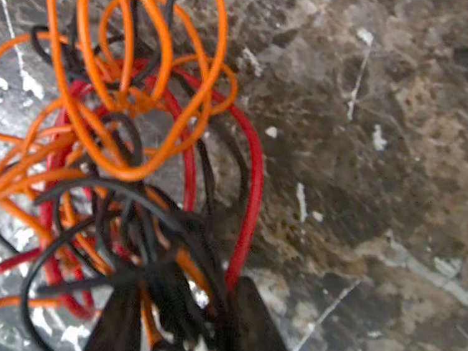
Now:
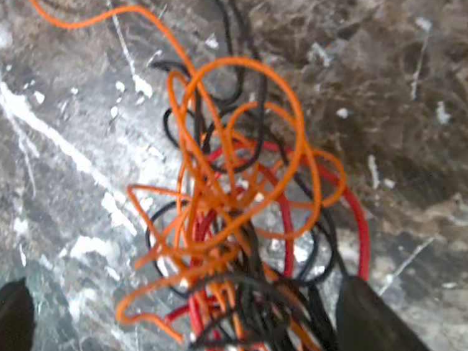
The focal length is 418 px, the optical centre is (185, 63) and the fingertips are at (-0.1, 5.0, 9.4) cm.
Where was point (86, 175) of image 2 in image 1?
out of view
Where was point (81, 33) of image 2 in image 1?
out of view
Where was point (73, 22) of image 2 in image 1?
out of view
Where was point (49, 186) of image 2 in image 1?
out of view
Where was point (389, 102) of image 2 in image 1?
[323, 123]
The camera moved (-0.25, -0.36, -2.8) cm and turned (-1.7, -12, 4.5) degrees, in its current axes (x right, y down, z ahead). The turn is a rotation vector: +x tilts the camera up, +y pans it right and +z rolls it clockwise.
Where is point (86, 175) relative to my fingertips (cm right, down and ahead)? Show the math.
Same point in image 1: out of view, so can't triangulate
Depth: about 18.2 cm
Right of the camera: about -4.3 cm
Down from the camera: about 4.6 cm
Offset = (right, down, depth) - fingertips = (-4.3, 4.6, 18.2) - (-0.1, 5.0, 9.4) = (-4.2, -0.4, 8.8) cm
Between the fingers? no
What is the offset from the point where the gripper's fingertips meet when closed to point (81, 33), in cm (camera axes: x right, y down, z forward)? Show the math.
Same point in image 1: out of view, so can't triangulate
Depth: about 17.7 cm
Right of the camera = (x - centre x) * depth / focal length = (81 - 185) * 17.7 / 418 = -4.4 cm
Down from the camera = (y - centre y) * depth / focal length = (33 - 63) * 17.7 / 418 = -1.3 cm
Offset = (right, down, depth) - fingertips = (-4.4, -1.3, 17.7) - (-0.1, 5.0, 9.4) = (-4.3, -6.3, 8.3) cm
Between the fingers? no
